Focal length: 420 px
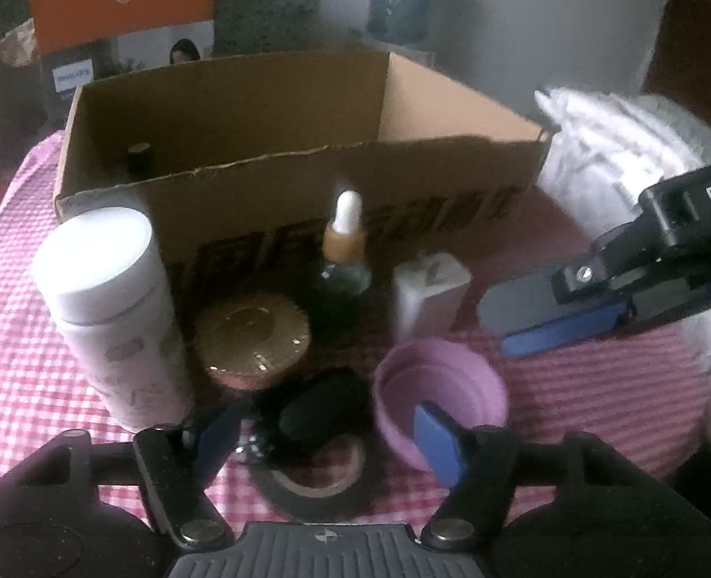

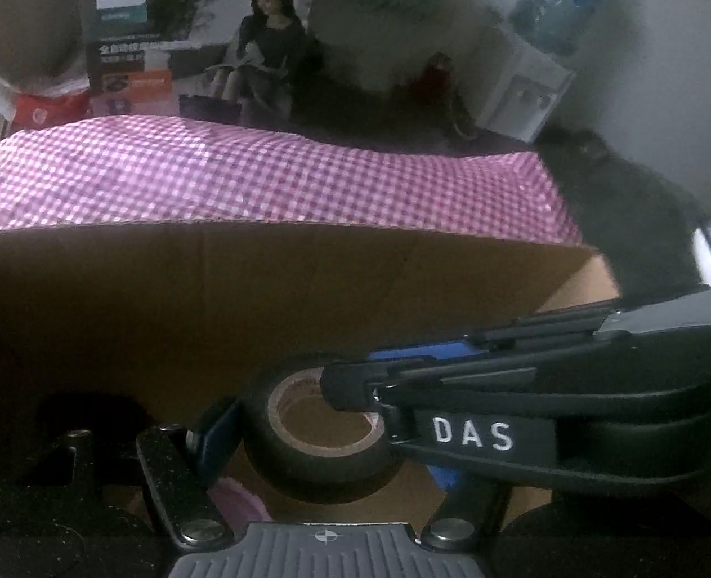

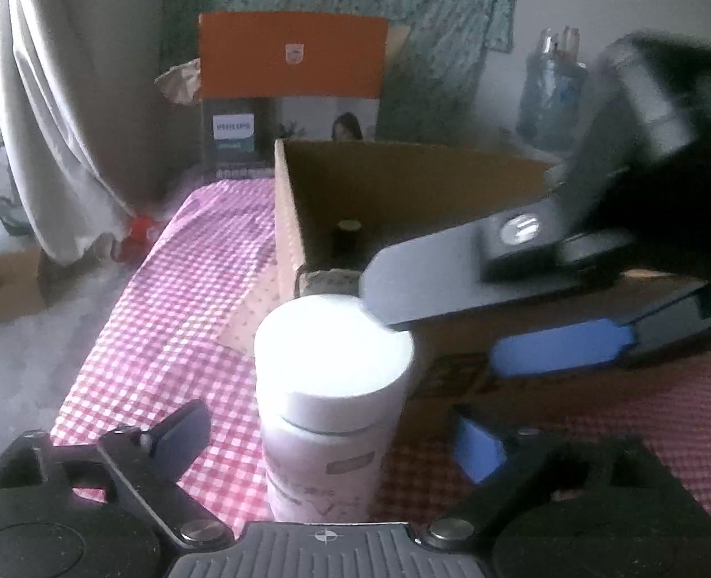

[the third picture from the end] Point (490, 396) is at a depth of 20.9 cm.
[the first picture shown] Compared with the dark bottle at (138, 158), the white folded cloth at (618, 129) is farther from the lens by 30.1 cm.
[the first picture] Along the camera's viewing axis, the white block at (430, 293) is 21.9 cm out.
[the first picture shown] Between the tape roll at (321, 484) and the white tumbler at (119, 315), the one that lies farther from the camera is the tape roll.
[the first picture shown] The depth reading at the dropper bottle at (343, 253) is 19.8 cm.
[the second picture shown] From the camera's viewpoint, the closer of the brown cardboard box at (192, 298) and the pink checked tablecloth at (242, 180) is the brown cardboard box.
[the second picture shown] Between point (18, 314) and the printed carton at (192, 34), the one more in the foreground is point (18, 314).
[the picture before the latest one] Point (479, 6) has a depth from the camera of 114.4 cm.
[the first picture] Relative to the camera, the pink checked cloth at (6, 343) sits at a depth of 20.3 cm.
